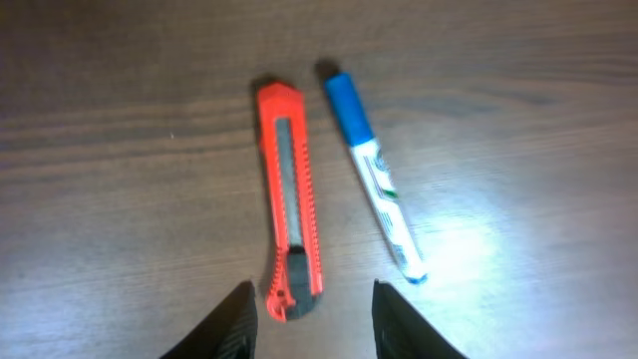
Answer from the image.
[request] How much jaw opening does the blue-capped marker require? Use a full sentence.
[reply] The blue-capped marker has a width of 15 mm.
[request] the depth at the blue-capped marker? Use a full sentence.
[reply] From the viewpoint of this photo, the blue-capped marker is 182 mm away.
